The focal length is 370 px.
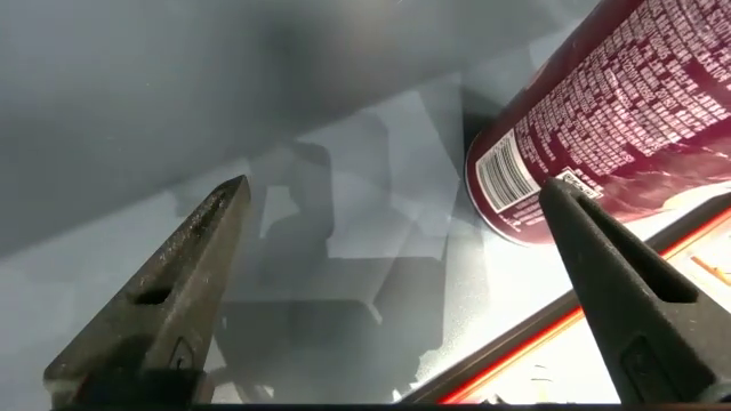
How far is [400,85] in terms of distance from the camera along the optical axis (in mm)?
173

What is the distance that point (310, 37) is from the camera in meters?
0.172

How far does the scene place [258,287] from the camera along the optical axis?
0.460 ft

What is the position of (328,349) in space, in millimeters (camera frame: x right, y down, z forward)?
(-14, 52, 136)

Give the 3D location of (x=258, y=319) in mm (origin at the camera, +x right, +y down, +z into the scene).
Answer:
(-39, 40, 137)

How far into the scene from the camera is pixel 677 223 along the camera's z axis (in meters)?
0.184

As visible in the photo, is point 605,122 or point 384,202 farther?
point 384,202

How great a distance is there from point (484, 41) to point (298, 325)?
0.534 ft

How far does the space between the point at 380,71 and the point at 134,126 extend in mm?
108

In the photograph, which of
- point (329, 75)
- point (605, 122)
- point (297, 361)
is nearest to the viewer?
point (605, 122)

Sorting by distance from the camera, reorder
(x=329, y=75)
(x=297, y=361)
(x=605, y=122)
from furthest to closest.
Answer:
(x=329, y=75) → (x=297, y=361) → (x=605, y=122)

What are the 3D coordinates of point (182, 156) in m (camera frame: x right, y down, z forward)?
(-0.074, -0.021, 0.149)

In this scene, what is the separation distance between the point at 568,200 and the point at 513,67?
109mm

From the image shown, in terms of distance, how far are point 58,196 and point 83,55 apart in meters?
0.062

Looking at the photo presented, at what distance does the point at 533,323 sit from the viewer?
0.506 ft

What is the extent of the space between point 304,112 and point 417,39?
6.9 cm

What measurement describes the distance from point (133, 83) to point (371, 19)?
11.1cm

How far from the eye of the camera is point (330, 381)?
13.3cm

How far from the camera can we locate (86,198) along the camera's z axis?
140mm

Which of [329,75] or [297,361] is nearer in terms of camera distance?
[297,361]

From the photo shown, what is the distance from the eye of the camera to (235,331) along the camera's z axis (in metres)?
0.135

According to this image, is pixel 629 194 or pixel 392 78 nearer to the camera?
pixel 629 194

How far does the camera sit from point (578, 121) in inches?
4.09
